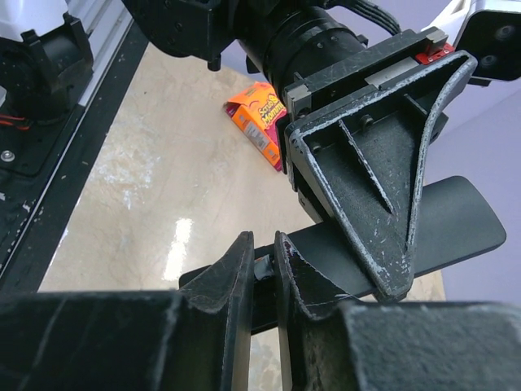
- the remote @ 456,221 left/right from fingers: Right by 86 mm.
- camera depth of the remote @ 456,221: 142 mm.
